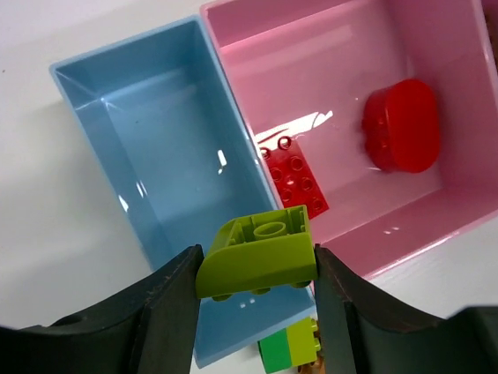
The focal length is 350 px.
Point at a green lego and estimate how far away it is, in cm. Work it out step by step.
Location: (261, 251)
Opposite edges: (202, 263), (312, 244)
Apparent span = √((312 - 202)² + (263 - 244)²) = 112 px
Physical span ≈ 4.0 cm
Distance from the camera = focal length · physical span / apparent span = 350 · 4.0 / 112 = 12.5 cm
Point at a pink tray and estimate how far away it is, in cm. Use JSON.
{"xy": [303, 60], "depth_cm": 24.5}
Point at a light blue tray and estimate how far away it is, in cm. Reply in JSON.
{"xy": [151, 100], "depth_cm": 22.7}
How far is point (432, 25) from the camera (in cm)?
22.5
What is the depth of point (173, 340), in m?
0.100
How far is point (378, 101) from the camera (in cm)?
23.8
